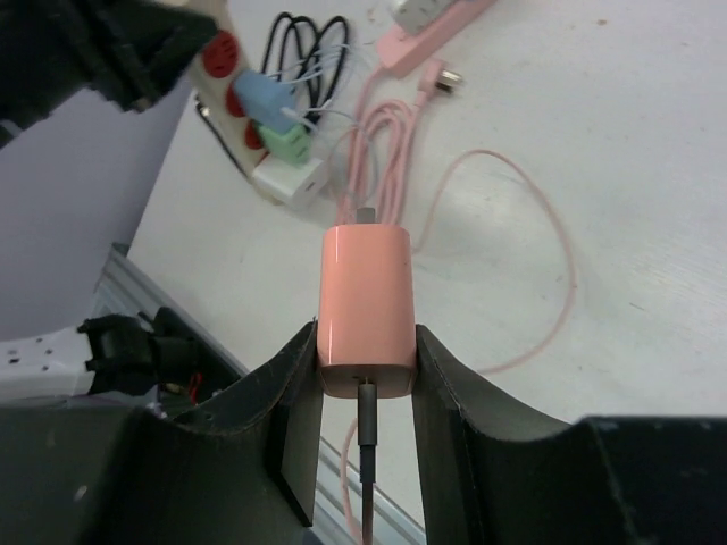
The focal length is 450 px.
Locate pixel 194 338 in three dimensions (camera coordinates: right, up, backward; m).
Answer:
(-0.245, -0.082, -0.614)

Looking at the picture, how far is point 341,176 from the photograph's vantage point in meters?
0.528

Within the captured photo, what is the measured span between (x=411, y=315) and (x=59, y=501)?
0.098 metres

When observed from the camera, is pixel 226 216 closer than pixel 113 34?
No

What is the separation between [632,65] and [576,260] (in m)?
0.173

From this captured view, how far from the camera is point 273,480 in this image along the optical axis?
7.2 cm

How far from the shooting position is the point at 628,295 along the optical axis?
358 mm

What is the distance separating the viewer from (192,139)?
2.287ft

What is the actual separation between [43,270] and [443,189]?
2.139 ft

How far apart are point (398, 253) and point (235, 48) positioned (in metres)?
0.321

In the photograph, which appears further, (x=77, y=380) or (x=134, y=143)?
(x=134, y=143)

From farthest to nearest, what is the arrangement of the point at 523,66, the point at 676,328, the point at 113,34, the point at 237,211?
the point at 237,211, the point at 523,66, the point at 676,328, the point at 113,34

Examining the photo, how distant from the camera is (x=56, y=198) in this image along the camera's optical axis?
0.673 meters

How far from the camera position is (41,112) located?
0.863ft

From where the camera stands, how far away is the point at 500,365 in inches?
15.94

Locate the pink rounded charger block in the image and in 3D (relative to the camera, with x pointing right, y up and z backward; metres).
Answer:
(364, 301), at (-0.002, -0.006, -0.119)

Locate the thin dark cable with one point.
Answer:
[365,436]

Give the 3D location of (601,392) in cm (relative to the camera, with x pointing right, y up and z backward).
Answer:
(18.6, -9.1, -35.9)

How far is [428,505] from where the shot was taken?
0.108 metres
